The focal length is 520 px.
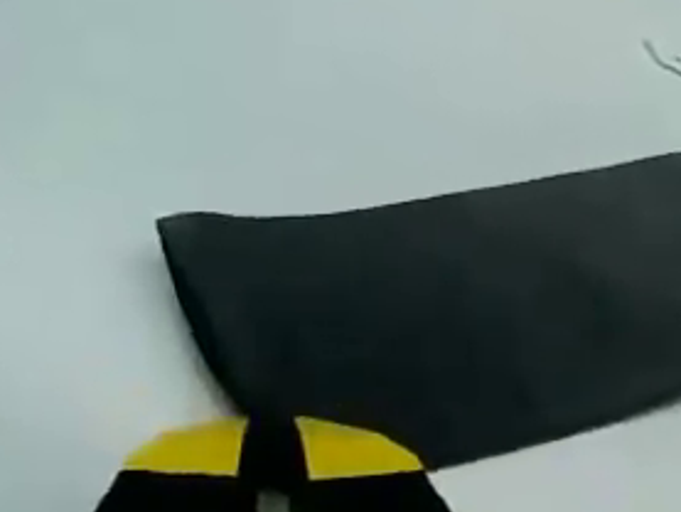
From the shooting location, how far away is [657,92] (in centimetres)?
35.3

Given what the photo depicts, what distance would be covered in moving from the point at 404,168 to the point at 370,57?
0.11 metres

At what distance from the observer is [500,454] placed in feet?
0.48

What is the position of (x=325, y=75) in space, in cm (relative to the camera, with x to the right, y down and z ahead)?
(-0.7, -10.2, 28.4)

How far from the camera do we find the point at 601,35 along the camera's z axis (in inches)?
16.14

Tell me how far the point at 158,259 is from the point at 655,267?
0.20m

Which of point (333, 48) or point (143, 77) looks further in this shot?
point (333, 48)

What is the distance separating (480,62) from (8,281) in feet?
1.00

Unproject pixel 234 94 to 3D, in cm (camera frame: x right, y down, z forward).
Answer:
(-5.4, -8.4, 25.9)

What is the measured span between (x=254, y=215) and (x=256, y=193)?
15 mm

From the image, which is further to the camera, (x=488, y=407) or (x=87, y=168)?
(x=87, y=168)

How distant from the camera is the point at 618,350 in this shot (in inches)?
6.68

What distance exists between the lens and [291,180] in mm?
220

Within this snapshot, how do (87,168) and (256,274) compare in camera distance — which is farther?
(87,168)

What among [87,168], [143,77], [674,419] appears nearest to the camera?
[674,419]

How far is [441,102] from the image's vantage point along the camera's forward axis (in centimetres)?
28.0

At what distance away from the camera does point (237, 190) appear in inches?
8.36

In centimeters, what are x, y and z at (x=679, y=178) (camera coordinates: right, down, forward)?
(19.3, -3.7, 24.4)

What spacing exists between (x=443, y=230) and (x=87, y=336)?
0.13 meters

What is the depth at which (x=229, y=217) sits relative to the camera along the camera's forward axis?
186 millimetres

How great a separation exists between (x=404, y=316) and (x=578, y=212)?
0.328 feet

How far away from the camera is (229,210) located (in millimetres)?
203

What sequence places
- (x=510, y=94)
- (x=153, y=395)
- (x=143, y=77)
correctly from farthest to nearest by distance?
1. (x=510, y=94)
2. (x=143, y=77)
3. (x=153, y=395)
